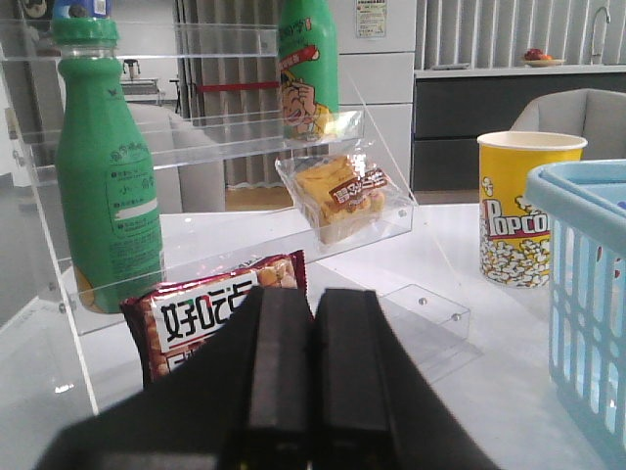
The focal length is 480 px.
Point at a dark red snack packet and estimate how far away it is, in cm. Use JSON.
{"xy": [170, 320], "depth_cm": 32.7}
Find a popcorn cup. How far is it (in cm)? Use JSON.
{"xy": [514, 227], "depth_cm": 57.6}
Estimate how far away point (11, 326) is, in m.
0.537
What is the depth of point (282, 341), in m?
0.093
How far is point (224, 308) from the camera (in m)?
0.348
